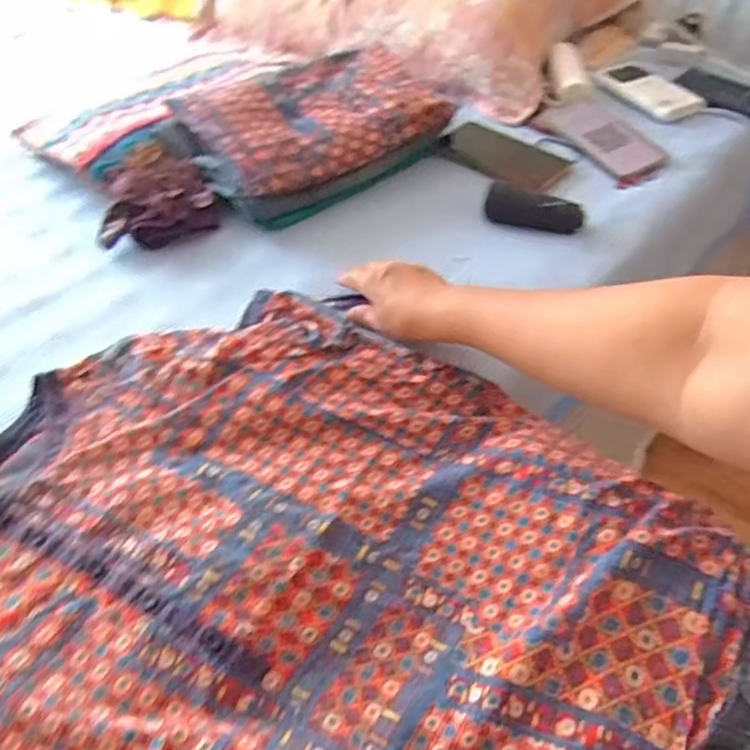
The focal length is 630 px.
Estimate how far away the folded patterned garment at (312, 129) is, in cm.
77.4
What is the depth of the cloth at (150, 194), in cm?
74.4
